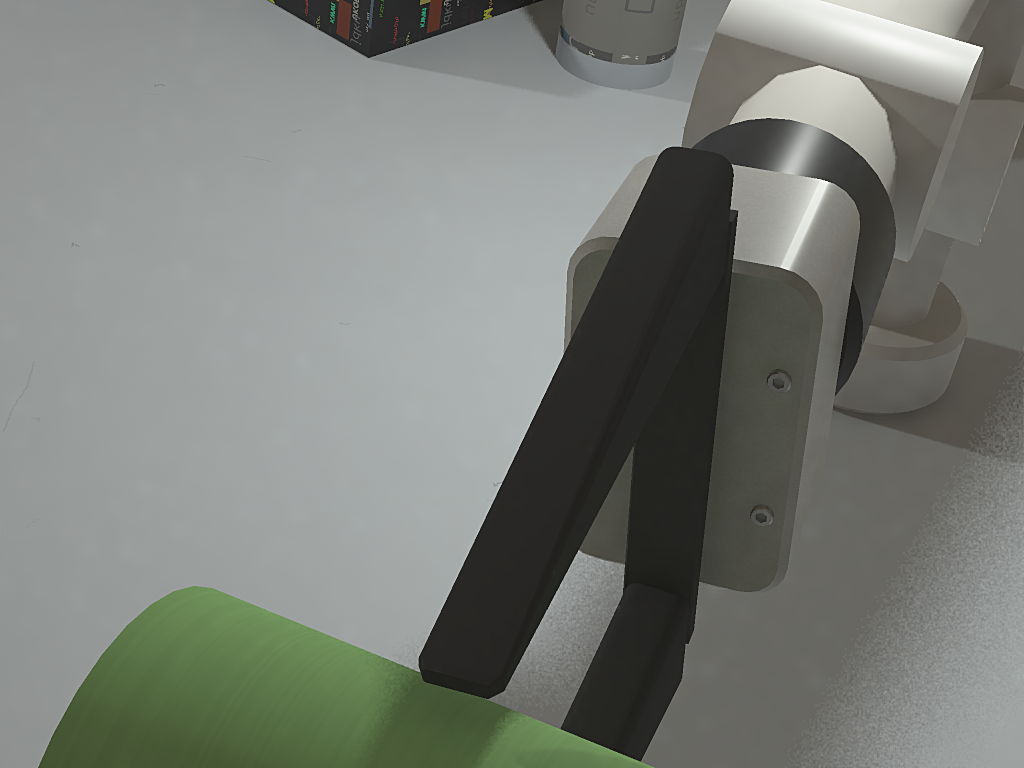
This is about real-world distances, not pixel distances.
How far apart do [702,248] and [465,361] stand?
0.402m

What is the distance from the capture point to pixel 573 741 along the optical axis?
0.239 metres

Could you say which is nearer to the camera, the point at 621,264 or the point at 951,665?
the point at 621,264

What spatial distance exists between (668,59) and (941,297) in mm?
265

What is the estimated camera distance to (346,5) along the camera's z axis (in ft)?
2.950

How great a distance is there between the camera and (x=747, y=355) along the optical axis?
0.336m

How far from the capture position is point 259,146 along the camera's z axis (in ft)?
2.667

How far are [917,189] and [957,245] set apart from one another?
391mm

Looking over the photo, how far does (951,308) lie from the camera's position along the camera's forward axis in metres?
0.713

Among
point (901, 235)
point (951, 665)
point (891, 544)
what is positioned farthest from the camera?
point (891, 544)

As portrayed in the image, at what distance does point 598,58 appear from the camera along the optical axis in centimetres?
90.7

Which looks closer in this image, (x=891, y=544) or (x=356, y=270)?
(x=891, y=544)

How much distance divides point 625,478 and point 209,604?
5.26 inches

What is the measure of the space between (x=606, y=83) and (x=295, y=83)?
0.560 ft

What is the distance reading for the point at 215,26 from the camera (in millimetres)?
910

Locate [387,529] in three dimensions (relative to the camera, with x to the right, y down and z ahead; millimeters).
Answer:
(-45, 53, 606)

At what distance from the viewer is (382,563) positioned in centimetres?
59.1

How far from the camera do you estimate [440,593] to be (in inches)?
22.96

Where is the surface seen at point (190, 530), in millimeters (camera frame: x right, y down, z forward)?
(-114, 52, 591)

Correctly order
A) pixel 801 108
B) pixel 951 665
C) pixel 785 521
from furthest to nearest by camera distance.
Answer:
1. pixel 951 665
2. pixel 801 108
3. pixel 785 521

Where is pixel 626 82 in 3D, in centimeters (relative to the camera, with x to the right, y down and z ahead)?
(6.3, -16.5, 91.3)

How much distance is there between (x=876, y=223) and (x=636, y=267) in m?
0.132

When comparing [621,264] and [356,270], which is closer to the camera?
[621,264]
